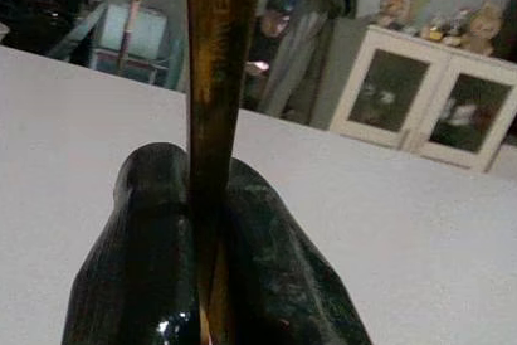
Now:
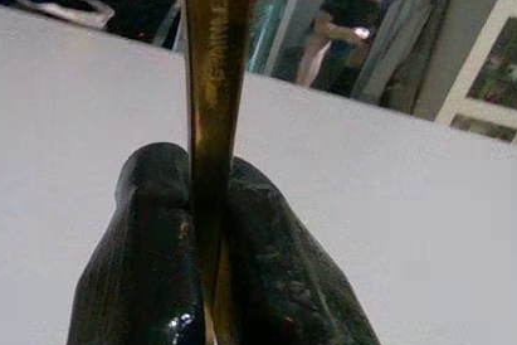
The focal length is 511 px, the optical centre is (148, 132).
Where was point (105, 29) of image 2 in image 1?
[1, 45]
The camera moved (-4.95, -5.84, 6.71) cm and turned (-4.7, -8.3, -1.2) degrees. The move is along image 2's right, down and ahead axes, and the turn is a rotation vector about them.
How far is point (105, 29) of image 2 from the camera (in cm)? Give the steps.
Same point in image 1: (1, 45)
Lens distortion: small
With the camera's turn undone = (1, 45) rotated by (4.7, 8.3, 1.2) degrees = (79, 2)
Parallax in y = 2 - 29 = -27 px
Pixels from centre = 2 - 132 = -130 px
Depth = (focal length * move down - pixels from centre * move ahead) / parallax = (511 * (-5.84) - (-130) * 6.71) / (-27) = (-2984.24 - (-872.3)) / (-27) = -2111.94 / (-27) = 78.2 cm
